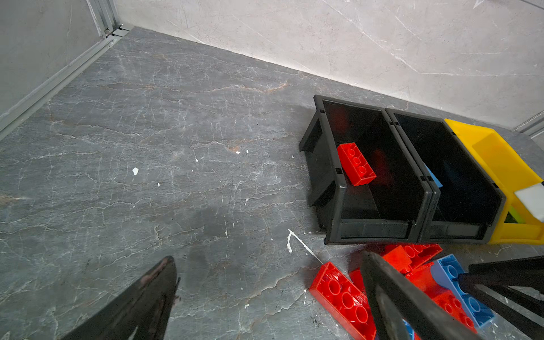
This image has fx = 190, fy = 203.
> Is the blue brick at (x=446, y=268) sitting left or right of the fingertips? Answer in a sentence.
Relative to my fingers, the blue brick at (x=446, y=268) is on my right.
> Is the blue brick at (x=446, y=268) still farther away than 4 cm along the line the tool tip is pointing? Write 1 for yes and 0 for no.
1
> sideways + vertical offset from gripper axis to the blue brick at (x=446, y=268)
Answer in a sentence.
To center the blue brick at (x=446, y=268) on the tool axis, the gripper moves 21.4 cm right and 12.5 cm down.
